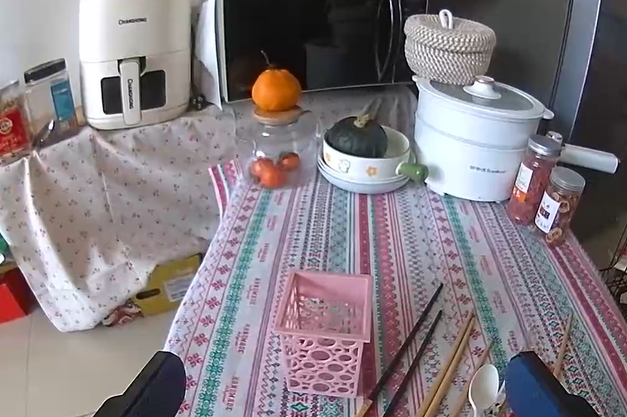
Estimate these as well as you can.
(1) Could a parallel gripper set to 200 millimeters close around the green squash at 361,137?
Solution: yes
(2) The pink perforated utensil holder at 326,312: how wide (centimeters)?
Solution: About 7.7 centimeters across.
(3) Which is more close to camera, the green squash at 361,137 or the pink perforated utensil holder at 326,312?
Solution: I'd say the pink perforated utensil holder.
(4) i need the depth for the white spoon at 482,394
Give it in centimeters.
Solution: Looks like 35.8 centimeters.
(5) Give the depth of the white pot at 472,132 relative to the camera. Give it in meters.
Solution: That's 0.568 meters.
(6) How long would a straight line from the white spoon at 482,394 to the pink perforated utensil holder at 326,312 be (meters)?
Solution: My estimate is 0.183 meters.
